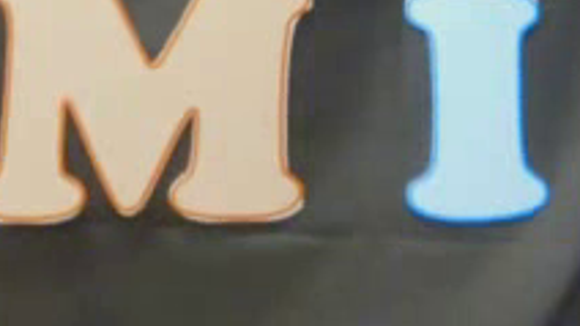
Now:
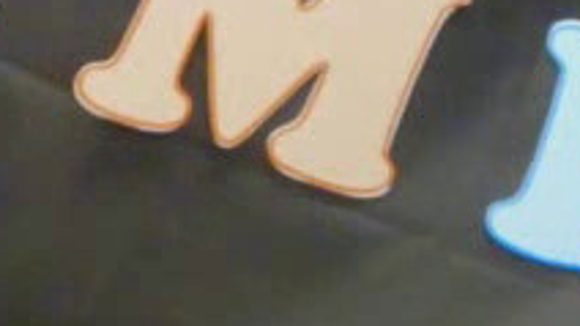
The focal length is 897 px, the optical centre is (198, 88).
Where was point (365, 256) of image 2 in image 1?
[306, 271]
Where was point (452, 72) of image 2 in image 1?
[322, 75]
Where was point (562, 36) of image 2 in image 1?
[418, 5]
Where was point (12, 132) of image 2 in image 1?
out of view
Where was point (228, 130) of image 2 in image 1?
[127, 198]
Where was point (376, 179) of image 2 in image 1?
[285, 198]
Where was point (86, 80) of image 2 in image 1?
out of view
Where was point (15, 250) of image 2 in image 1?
out of view
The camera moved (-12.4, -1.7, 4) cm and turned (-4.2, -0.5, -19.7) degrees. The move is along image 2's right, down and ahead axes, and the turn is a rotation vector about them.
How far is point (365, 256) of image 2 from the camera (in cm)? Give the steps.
Match in image 1: (306, 271)
Lens distortion: too large to triangulate
Depth by eye: about 95.0 cm
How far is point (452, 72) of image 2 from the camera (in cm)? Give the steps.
Match in image 1: (322, 75)
Lens distortion: too large to triangulate
Depth by eye: about 97.3 cm
